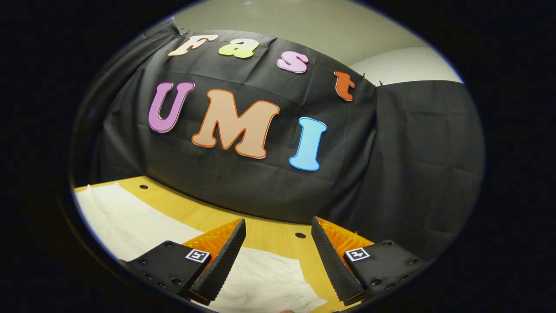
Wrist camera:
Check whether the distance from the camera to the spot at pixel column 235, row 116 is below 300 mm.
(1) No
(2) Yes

1

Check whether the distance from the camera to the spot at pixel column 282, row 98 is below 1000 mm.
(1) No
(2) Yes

2

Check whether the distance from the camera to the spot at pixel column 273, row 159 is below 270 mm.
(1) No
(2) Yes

1

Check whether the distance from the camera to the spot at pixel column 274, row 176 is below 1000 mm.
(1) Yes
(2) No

1

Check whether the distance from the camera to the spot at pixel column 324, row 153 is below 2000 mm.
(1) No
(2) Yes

2

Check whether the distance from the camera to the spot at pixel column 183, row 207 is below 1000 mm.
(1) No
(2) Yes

2

